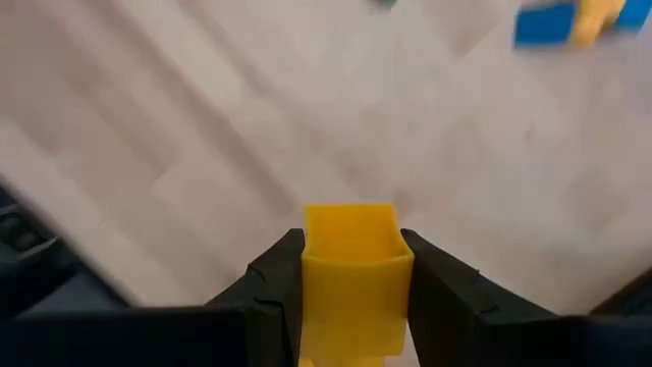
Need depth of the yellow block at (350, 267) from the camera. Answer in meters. 0.080
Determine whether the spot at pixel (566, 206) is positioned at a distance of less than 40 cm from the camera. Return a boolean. True
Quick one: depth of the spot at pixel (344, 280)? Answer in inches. 3.2
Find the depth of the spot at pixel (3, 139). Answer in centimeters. 27.9
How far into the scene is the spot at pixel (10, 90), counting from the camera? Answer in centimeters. 27.2
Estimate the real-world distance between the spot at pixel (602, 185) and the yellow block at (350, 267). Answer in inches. 13.7
